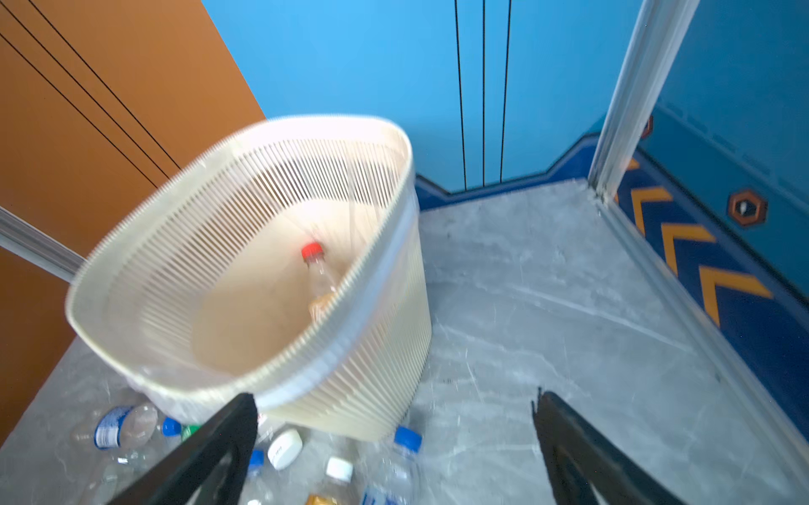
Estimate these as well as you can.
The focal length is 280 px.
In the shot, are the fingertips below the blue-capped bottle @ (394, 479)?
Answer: No
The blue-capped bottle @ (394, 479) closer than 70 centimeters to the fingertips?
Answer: Yes
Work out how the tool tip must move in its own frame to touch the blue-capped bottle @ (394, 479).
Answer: 0.3 centimeters right, 27.7 centimeters down, 11.2 centimeters forward
